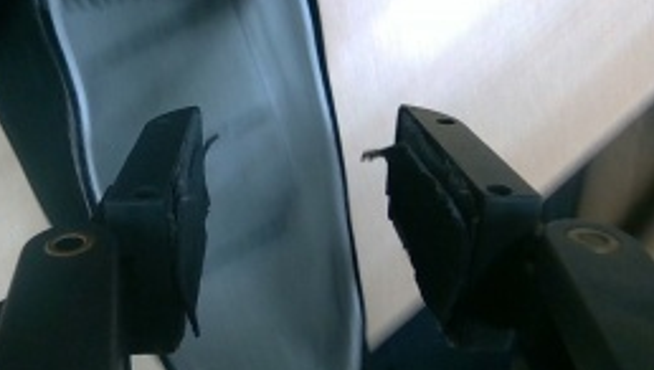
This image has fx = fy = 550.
[INFO] the surface at (495, 36) distance from viewpoint: 17.0 cm
[INFO] the grey insole at (244, 239) ↔ the surface at (414, 102) distance: 6.5 cm
[INFO] depth diff the surface at (536, 145) - the surface at (297, 214): 2.5 cm
